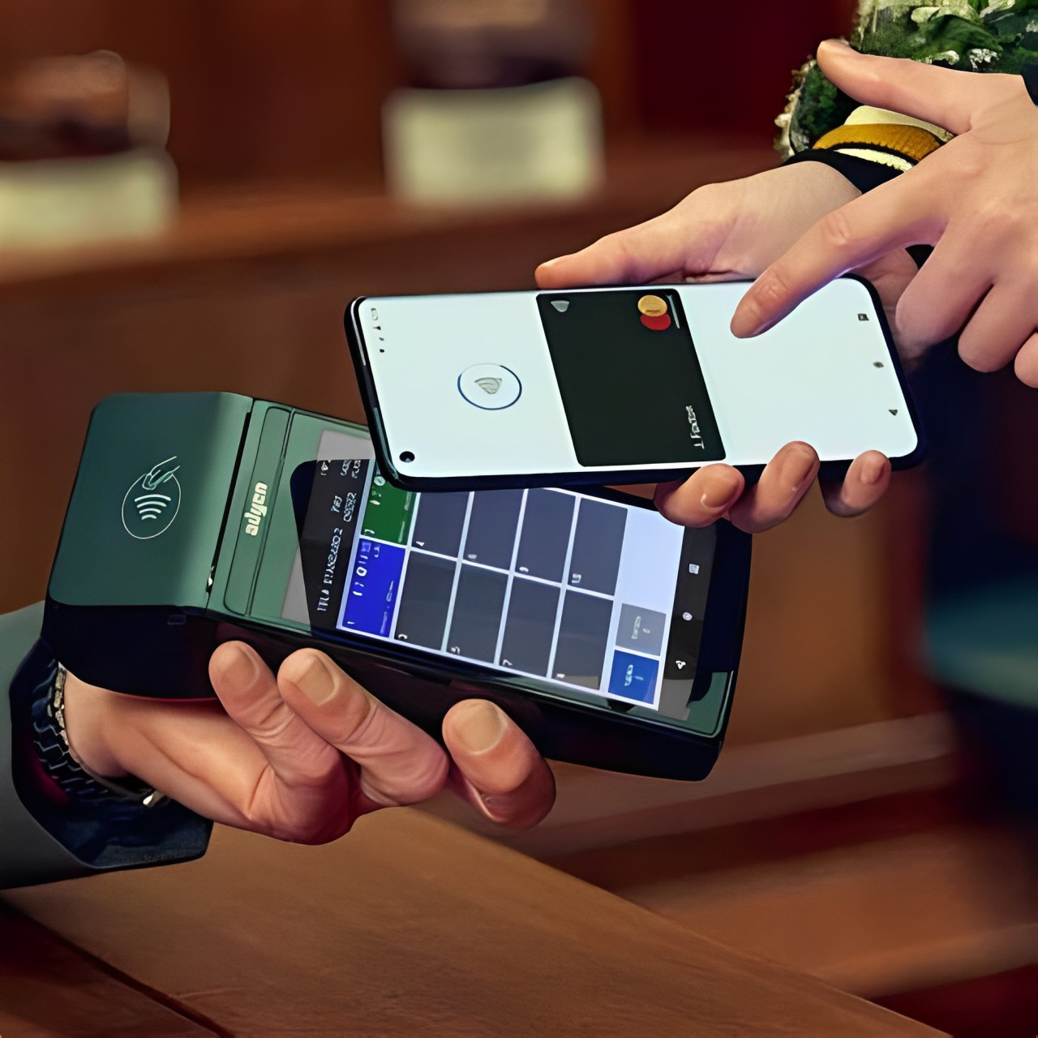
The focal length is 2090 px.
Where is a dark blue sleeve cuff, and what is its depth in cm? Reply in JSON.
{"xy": [93, 819], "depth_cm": 57.2}
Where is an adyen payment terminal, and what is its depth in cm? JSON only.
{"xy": [396, 585], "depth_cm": 54.7}
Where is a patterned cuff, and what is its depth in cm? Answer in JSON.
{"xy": [883, 138], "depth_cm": 66.4}
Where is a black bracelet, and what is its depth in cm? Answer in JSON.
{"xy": [69, 764], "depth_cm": 57.7}
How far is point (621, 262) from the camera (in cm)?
62.9
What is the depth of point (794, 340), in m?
0.596
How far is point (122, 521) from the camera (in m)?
0.547
